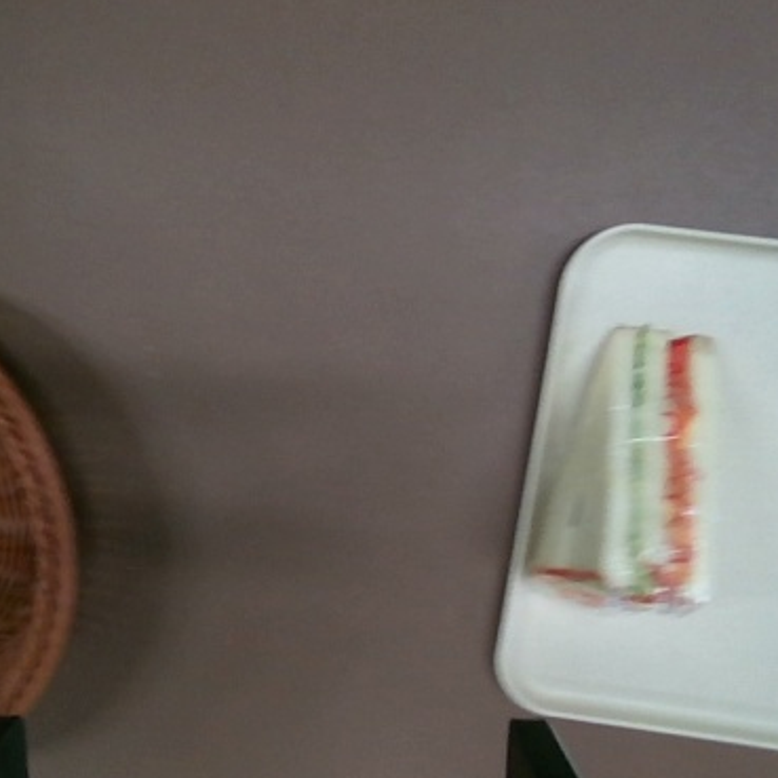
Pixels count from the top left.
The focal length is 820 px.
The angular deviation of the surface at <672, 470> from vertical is 63 degrees.
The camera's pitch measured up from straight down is 7 degrees.
